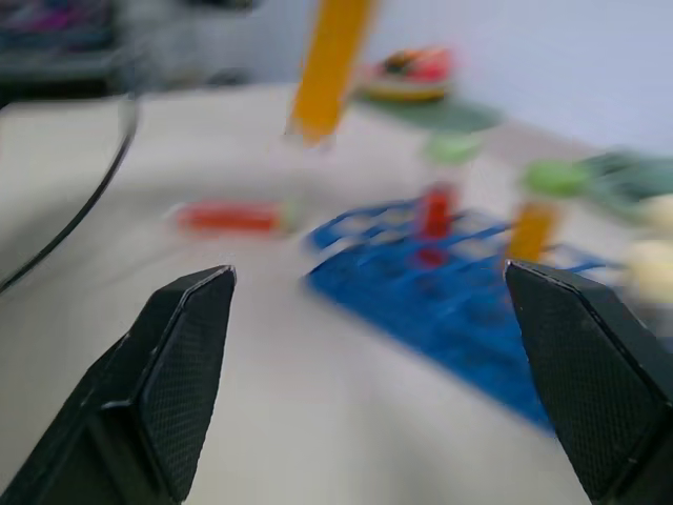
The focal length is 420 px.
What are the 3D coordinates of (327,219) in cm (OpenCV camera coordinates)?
(-0.3, -3.1, 41.1)

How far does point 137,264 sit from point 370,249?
193mm

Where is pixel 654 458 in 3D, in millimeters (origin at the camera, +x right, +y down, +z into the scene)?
(45, 29, 57)

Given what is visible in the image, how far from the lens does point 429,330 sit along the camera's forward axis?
0.254 m

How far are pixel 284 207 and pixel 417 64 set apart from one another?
1.817 feet

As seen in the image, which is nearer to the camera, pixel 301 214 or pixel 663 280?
pixel 663 280

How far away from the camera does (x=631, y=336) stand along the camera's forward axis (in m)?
0.063

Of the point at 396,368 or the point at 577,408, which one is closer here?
the point at 577,408

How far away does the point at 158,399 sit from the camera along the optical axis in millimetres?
60

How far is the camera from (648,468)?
5.8cm

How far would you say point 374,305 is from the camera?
0.900 feet

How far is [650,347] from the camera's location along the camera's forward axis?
0.201 ft

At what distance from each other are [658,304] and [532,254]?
10.1cm

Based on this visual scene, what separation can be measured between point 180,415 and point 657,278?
18.6 centimetres

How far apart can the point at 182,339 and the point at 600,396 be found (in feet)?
0.225

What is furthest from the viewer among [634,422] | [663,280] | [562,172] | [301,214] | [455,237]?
[301,214]

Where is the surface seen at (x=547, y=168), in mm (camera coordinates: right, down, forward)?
(130, -49, 247)

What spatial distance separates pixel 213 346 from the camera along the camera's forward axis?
0.084 metres

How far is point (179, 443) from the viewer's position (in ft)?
0.219

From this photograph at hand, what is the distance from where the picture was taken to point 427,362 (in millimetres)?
268

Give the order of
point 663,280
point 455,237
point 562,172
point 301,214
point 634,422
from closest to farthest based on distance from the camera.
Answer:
point 634,422 → point 663,280 → point 562,172 → point 455,237 → point 301,214

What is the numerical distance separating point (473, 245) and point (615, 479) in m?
0.259

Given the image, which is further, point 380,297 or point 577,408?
point 380,297
